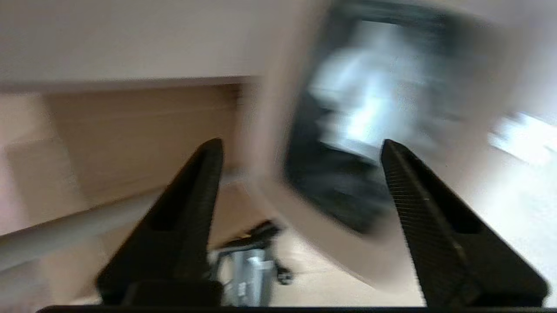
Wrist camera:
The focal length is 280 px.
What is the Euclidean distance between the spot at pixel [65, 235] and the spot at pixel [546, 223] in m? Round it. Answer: The spot at pixel [65, 235] and the spot at pixel [546, 223] sit about 0.51 m from each other.
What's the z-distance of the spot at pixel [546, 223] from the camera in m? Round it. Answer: The spot at pixel [546, 223] lies at roughly 0.36 m from the camera.
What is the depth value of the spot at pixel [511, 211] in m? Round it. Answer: The estimated depth of the spot at pixel [511, 211] from the camera is 0.39 m.
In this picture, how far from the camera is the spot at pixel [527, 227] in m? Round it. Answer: The spot at pixel [527, 227] is at a depth of 0.38 m.
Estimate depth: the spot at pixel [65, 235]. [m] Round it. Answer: The distance between the lens and the spot at pixel [65, 235] is 0.16 m.
